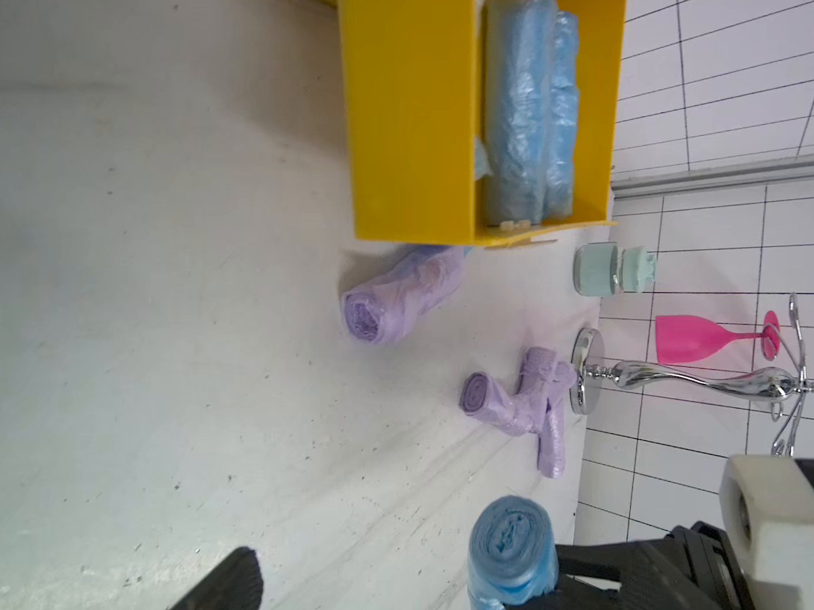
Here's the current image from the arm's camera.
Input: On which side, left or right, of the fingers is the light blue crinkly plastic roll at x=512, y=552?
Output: right
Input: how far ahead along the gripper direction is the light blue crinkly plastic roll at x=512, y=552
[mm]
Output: 50 millimetres
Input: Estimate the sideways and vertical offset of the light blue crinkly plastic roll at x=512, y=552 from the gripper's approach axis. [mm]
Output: right by 35 millimetres, down by 66 millimetres
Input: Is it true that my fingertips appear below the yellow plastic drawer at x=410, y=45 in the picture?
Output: yes
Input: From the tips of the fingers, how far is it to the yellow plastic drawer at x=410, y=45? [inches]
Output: 5.6 inches
